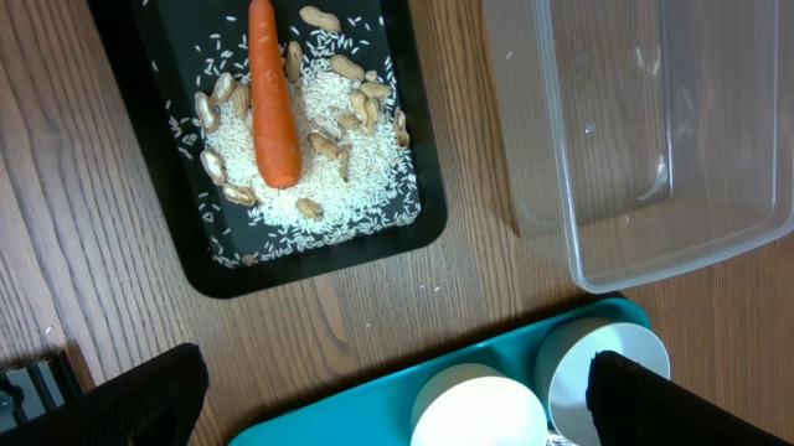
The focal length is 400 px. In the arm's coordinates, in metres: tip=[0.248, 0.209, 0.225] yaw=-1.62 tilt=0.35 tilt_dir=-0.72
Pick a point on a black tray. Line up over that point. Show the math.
Black tray: pixel (125, 17)
Going straight down, the gripper lands at: (332, 215)
Offset right in the picture ≈ -0.131 m
Offset up in the picture ≈ 0.134 m
Picture right, in the arm's axes = (cos(yaw), sin(yaw)) = (cos(-1.62), sin(-1.62)) = (-0.049, -0.999)
Picture up, in the arm's axes = (-sin(yaw), cos(yaw)) = (0.999, -0.049)
Move = offset right × picture right + offset up × picture up = -0.131 × (-0.049, -0.999) + 0.134 × (0.999, -0.049) = (0.140, 0.124) m
New position = tip + move = (0.248, 0.209) + (0.140, 0.124) = (0.388, 0.333) m
Distance to move = √(0.140² + 0.124²) = 0.187 m
Lined up before the move (within 0.02 m)? 0.187 ≥ 0.02, so no
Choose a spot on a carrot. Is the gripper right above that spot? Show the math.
Carrot: pixel (277, 141)
Going straight down, the gripper lands at: (332, 215)
Offset right in the picture ≈ -0.037 m
Offset up in the picture ≈ 0.055 m
Picture right, in the arm's axes = (cos(yaw), sin(yaw)) = (cos(-1.62), sin(-1.62)) = (-0.049, -0.999)
Picture up, in the arm's axes = (-sin(yaw), cos(yaw)) = (0.999, -0.049)
Move = offset right × picture right + offset up × picture up = -0.037 × (-0.049, -0.999) + 0.055 × (0.999, -0.049) = (0.057, 0.034) m
New position = tip + move = (0.248, 0.209) + (0.057, 0.034) = (0.305, 0.243) m
Distance to move = √(0.057² + 0.034²) = 0.066 m
Lined up (within 0.02 m)? 0.066 ≥ 0.02, so no
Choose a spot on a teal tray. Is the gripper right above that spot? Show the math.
Teal tray: pixel (362, 416)
Going straight down, the gripper lands at: (332, 215)
Offset right in the picture ≈ 0.022 m
Offset up in the picture ≈ -0.181 m
Picture right, in the arm's axes = (cos(yaw), sin(yaw)) = (cos(-1.62), sin(-1.62)) = (-0.049, -0.999)
Picture up, in the arm's axes = (-sin(yaw), cos(yaw)) = (0.999, -0.049)
Move = offset right × picture right + offset up × picture up = 0.022 × (-0.049, -0.999) + (-0.181) × (0.999, -0.049) = (-0.182, -0.013) m
New position = tip + move = (0.248, 0.209) + (-0.182, -0.013) = (0.066, 0.196) m
Distance to move = √((-0.182)² + (-0.013)²) = 0.182 m
Lined up (within 0.02 m)? 0.182 ≥ 0.02, so no
